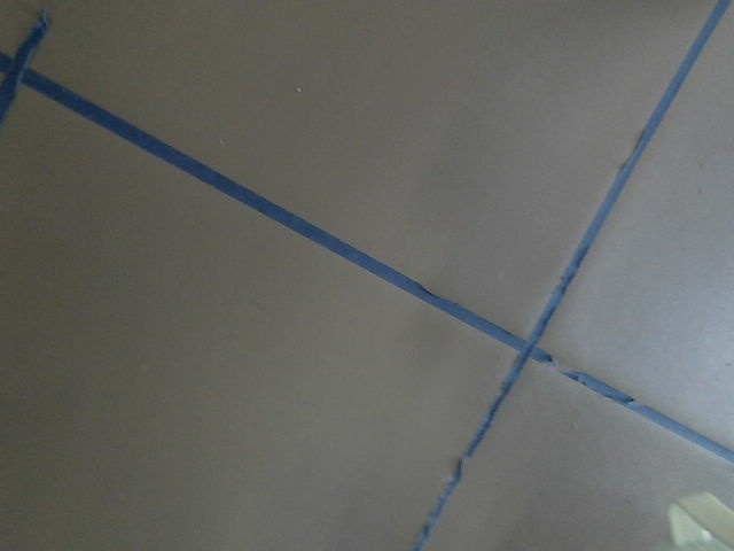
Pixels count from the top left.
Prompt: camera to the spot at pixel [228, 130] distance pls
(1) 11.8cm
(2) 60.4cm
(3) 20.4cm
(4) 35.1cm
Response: 4

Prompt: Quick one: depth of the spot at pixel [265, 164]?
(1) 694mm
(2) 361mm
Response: 2

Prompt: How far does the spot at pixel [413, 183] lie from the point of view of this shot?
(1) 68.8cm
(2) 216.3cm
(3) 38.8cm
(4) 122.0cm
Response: 3

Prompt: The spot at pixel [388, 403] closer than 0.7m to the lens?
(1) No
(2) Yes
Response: 2

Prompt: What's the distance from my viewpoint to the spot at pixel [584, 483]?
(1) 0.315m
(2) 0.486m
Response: 2

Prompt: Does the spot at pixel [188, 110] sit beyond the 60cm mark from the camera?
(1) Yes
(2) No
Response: 2

